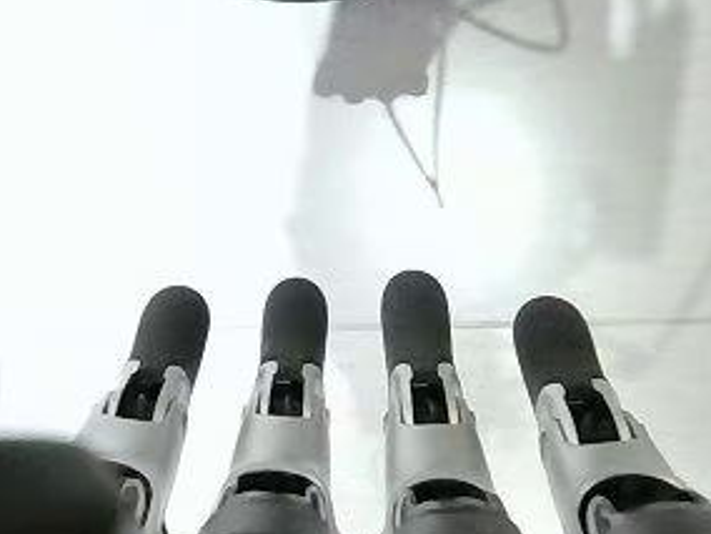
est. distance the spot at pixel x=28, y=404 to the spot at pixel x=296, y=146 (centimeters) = 30.0
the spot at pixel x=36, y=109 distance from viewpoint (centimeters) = 55.0
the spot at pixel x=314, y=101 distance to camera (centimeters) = 53.9
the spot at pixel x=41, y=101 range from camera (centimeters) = 54.9
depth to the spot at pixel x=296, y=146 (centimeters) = 54.5
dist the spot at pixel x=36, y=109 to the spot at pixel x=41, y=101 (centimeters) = 0.7
